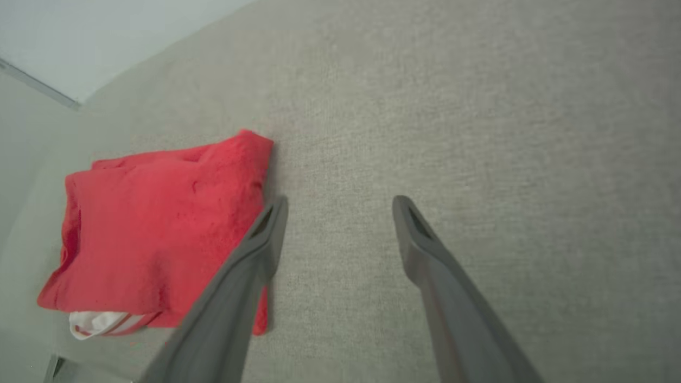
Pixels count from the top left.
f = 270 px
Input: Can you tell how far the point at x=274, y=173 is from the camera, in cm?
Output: Maybe 21.5 centimeters.
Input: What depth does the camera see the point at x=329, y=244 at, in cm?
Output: 17.9 centimeters from the camera.
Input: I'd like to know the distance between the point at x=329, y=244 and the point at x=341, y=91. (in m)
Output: Approximately 0.125 meters.
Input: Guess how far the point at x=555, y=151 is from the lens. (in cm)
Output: Approximately 14.5 centimeters.
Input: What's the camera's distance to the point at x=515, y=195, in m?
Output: Around 0.146 meters.
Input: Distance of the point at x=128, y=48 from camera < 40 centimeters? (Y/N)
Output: N.
